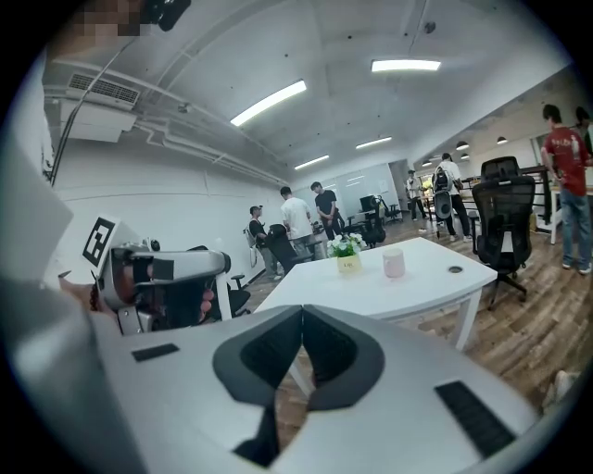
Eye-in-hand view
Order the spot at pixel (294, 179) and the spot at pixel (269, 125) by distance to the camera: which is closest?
The spot at pixel (269, 125), by the look of it.
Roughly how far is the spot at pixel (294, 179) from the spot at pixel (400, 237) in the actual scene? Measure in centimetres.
463 cm or so.
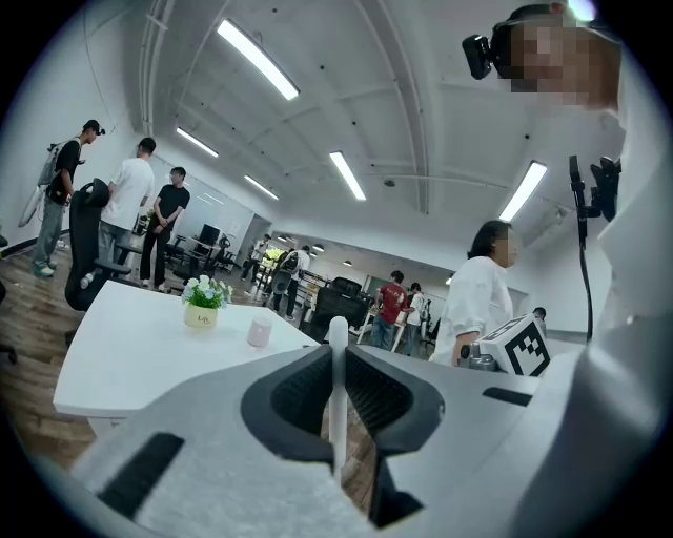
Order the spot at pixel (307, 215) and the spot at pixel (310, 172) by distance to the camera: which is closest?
The spot at pixel (310, 172), by the look of it.
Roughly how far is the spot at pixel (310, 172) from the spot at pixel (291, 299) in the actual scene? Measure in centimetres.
371 cm or so.
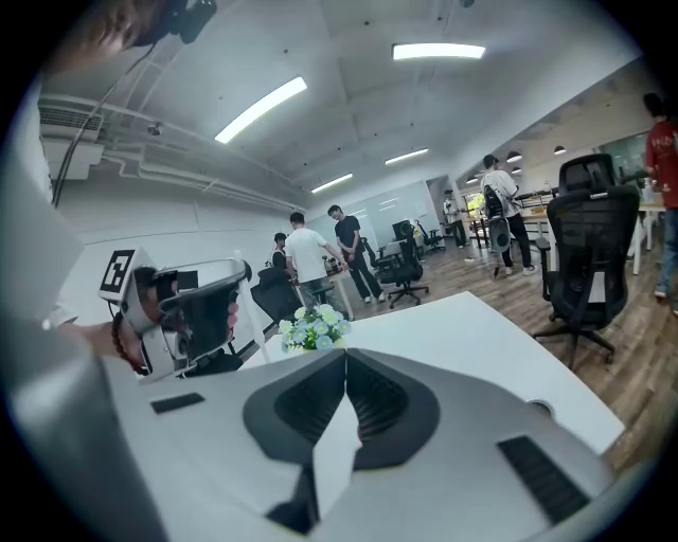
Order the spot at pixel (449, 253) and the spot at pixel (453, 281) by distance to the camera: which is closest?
The spot at pixel (453, 281), by the look of it.
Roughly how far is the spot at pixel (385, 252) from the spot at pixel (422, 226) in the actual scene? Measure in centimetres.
179 cm or so.
